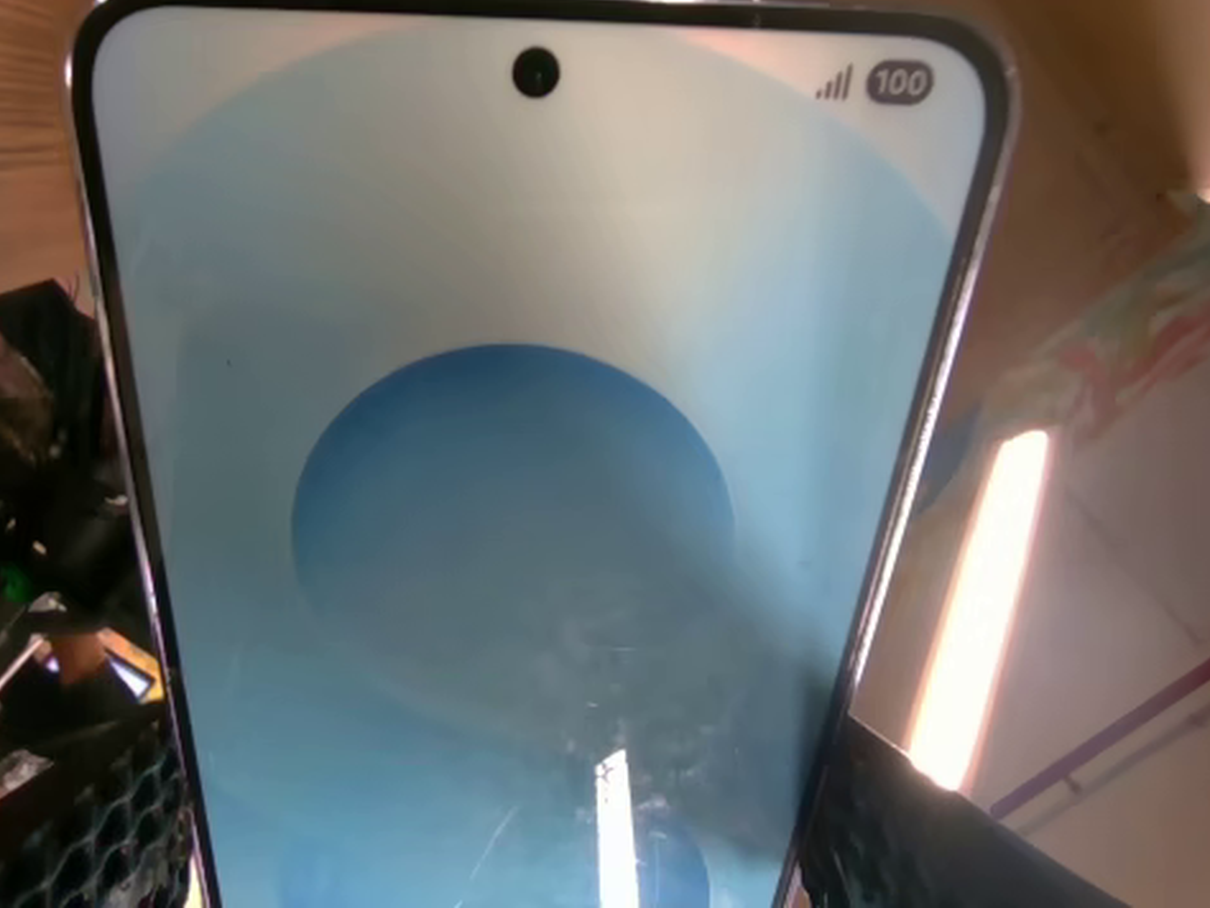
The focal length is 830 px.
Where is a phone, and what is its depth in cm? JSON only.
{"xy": [534, 241], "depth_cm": 6.8}
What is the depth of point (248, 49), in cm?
6.3
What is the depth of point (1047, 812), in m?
2.81
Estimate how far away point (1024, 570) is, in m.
3.10
